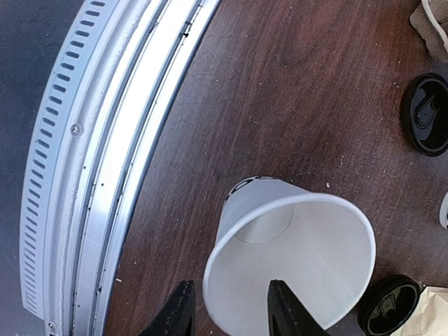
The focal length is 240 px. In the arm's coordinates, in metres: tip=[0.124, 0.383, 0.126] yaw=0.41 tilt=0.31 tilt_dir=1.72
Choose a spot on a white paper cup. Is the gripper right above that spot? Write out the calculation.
White paper cup: at (282, 231)
Spot straight below the gripper: (220, 214)
Offset right in the picture ≈ 0.055 m
Offset up in the picture ≈ -0.017 m
Picture right, in the arm's axes = (cos(yaw), sin(yaw)) = (cos(0.41), sin(0.41)) = (0.917, 0.399)
Picture up, in the arm's axes = (-sin(yaw), cos(yaw)) = (-0.399, 0.917)
Move = offset right * picture right + offset up * picture up = 0.055 * (0.917, 0.399) + (-0.017) * (-0.399, 0.917) = (0.057, 0.006) m
New position = tip + move = (0.124, 0.383) + (0.057, 0.006) = (0.181, 0.389) m
Distance to move = sqrt(0.057^2 + 0.006^2) = 0.057 m
Lined up (within 0.02 m)? 0.057 >= 0.02, so no
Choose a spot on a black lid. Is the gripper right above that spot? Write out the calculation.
Black lid: at (425, 98)
Spot straight below the gripper: (220, 214)
Offset right in the picture ≈ 0.223 m
Offset up in the picture ≈ 0.112 m
Picture right, in the arm's axes = (cos(yaw), sin(yaw)) = (cos(0.41), sin(0.41)) = (0.917, 0.399)
Picture up, in the arm's axes = (-sin(yaw), cos(yaw)) = (-0.399, 0.917)
Move = offset right * picture right + offset up * picture up = 0.223 * (0.917, 0.399) + 0.112 * (-0.399, 0.917) = (0.160, 0.192) m
New position = tip + move = (0.124, 0.383) + (0.160, 0.192) = (0.284, 0.575) m
Distance to move = sqrt(0.160^2 + 0.192^2) = 0.250 m
Lined up (within 0.02 m)? 0.250 >= 0.02, so no
